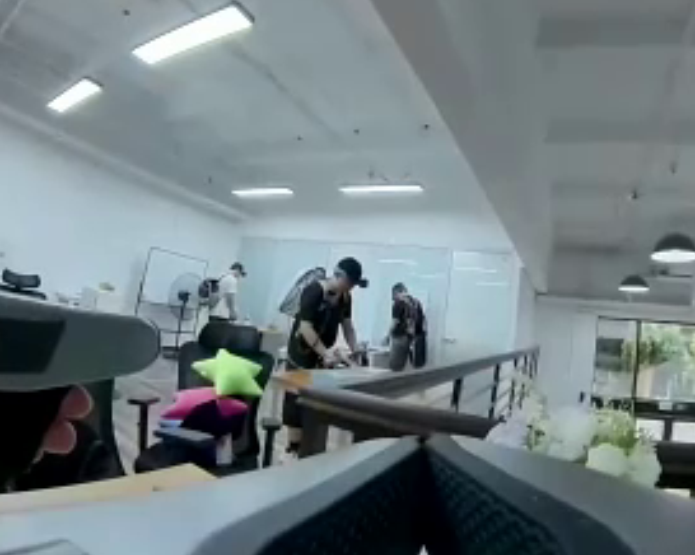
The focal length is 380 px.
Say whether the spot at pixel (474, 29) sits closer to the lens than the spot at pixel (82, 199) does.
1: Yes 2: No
1
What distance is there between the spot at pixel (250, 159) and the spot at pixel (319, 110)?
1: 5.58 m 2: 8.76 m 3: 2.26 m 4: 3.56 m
3
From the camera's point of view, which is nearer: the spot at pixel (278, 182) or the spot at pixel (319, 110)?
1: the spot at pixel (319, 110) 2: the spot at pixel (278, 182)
1
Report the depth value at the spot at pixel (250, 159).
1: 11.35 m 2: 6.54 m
2
